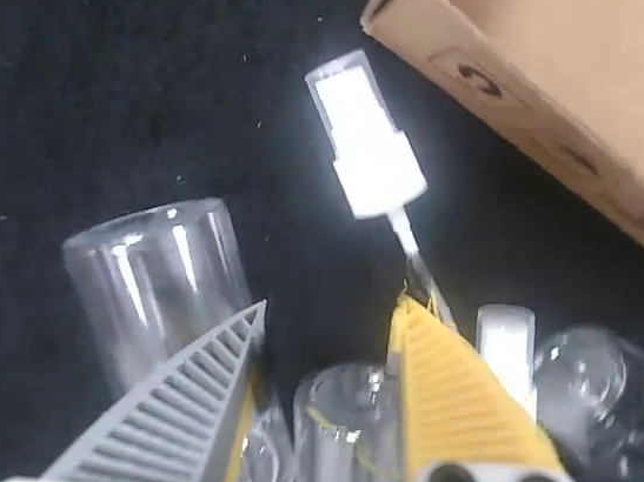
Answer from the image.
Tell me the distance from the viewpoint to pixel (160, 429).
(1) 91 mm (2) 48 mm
1
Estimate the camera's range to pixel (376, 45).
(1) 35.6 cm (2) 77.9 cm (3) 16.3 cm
3
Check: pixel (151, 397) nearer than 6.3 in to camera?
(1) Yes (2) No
1
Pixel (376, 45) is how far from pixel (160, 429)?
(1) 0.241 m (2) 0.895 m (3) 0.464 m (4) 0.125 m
4
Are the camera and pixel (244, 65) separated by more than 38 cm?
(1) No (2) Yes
1
